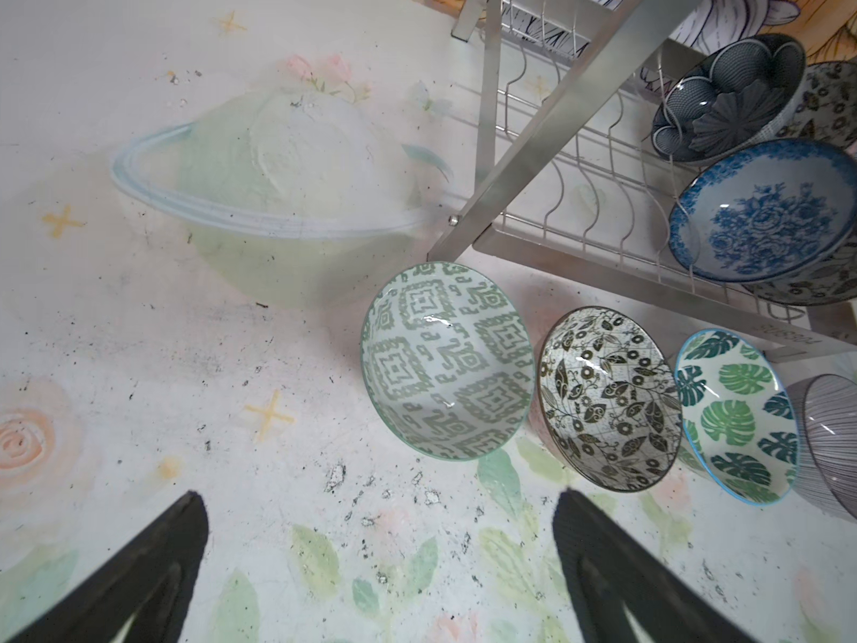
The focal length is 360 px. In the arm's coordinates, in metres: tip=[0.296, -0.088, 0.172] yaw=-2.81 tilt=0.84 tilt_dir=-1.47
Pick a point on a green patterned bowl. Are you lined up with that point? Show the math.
Green patterned bowl: at (448, 363)
Spot straight below the gripper: (319, 478)
Gap right in the image ≈ 0.092 m
Gap up in the image ≈ 0.074 m
Image right, in the arm's axes = (cos(yaw), sin(yaw)) = (cos(-2.81), sin(-2.81)) = (-0.946, -0.326)
Image up, in the arm's axes = (-sin(yaw), cos(yaw)) = (0.326, -0.946)
Move = gap right · image right + gap up · image up = 0.092 · (-0.946, -0.326) + 0.074 · (0.326, -0.946) = (-0.063, -0.100) m
New position = tip + move = (0.296, -0.088) + (-0.063, -0.100) = (0.233, -0.188) m
Distance to move = √((-0.063)² + (-0.100)²) = 0.118 m
Lined up (within 0.02 m)? 0.118 ≥ 0.02, so no
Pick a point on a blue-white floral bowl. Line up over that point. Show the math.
Blue-white floral bowl: at (769, 208)
Spot straight below the gripper: (319, 478)
Gap right in the image ≈ 0.383 m
Gap up in the image ≈ 0.204 m
Image right, in the arm's axes = (cos(yaw), sin(yaw)) = (cos(-2.81), sin(-2.81)) = (-0.946, -0.326)
Image up, in the arm's axes = (-sin(yaw), cos(yaw)) = (0.326, -0.946)
Move = gap right · image right + gap up · image up = 0.383 · (-0.946, -0.326) + 0.204 · (0.326, -0.946) = (-0.296, -0.318) m
New position = tip + move = (0.296, -0.088) + (-0.296, -0.318) = (0.000, -0.406) m
Distance to move = √((-0.296)² + (-0.318)²) = 0.434 m
Lined up before the move (within 0.02 m)? 0.434 ≥ 0.02, so no
